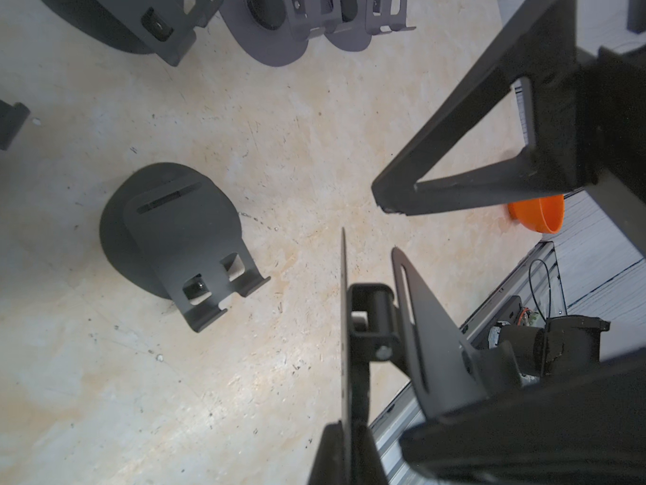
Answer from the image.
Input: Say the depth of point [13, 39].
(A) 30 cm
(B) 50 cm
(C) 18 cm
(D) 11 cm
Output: (C)
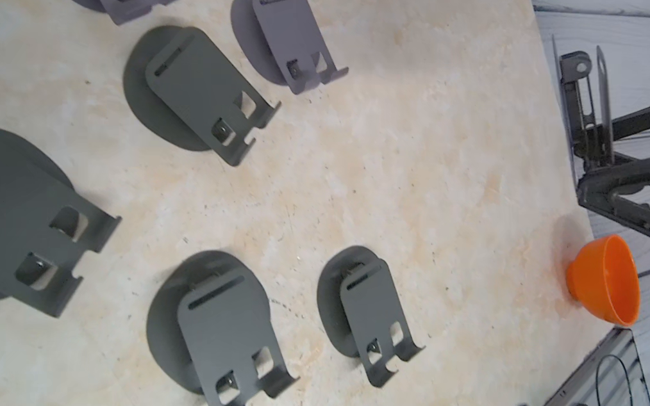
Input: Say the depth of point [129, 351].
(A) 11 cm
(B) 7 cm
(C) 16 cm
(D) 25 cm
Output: (D)
